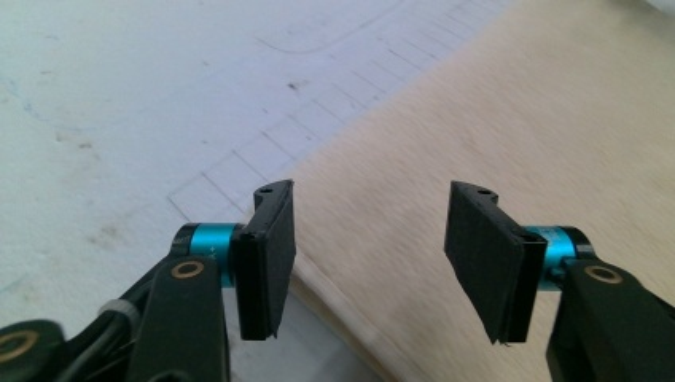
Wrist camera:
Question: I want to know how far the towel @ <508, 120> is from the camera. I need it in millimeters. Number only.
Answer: 219

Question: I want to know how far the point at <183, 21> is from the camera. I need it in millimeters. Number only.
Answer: 239

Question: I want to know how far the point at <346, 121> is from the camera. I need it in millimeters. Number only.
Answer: 201

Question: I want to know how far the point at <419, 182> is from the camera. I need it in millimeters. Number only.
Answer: 181

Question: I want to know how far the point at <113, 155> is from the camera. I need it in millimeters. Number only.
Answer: 170

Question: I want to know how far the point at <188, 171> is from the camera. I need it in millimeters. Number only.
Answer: 170

